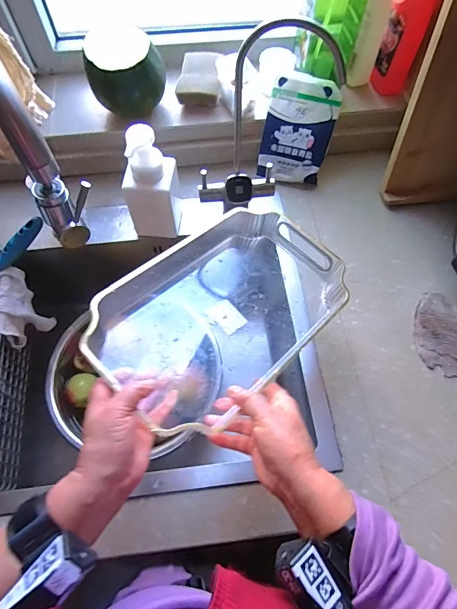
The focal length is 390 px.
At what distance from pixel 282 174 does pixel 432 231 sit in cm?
26.7

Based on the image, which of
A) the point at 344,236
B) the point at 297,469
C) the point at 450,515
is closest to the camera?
the point at 297,469

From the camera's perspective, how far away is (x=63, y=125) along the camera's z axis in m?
0.676

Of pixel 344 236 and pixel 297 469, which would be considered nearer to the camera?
pixel 297 469

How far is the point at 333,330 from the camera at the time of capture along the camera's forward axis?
22.63 inches

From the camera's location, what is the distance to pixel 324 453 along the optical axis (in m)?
0.500

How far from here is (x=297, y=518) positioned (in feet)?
1.089

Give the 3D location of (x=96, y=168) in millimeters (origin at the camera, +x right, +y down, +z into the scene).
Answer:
(-229, -236, 685)

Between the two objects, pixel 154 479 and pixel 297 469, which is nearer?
pixel 297 469

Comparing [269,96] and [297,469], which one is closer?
[297,469]

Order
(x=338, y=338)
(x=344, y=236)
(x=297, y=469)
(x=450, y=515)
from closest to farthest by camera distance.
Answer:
(x=297, y=469) → (x=450, y=515) → (x=338, y=338) → (x=344, y=236)

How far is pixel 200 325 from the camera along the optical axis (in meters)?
0.471

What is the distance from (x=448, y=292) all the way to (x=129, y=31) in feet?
2.012

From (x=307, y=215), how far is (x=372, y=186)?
0.439ft

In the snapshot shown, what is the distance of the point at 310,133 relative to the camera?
64.2cm

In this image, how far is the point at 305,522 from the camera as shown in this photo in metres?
0.326

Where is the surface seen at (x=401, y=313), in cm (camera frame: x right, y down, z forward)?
(25.7, 1.3, 58.4)

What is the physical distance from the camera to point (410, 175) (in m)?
0.642

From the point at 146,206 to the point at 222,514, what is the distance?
44.0 cm

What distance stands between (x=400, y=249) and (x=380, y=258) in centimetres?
3.9

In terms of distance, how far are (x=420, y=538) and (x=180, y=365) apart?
1.131ft

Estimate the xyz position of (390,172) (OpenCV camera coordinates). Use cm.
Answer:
(26.3, -21.3, 64.0)

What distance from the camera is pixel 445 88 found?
21.45 inches
